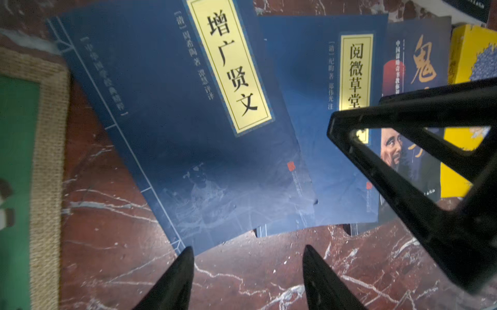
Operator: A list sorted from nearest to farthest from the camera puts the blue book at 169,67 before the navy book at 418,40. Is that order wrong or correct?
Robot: correct
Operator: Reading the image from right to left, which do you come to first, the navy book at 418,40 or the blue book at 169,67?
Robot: the navy book
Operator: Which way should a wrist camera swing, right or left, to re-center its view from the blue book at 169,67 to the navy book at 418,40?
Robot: right
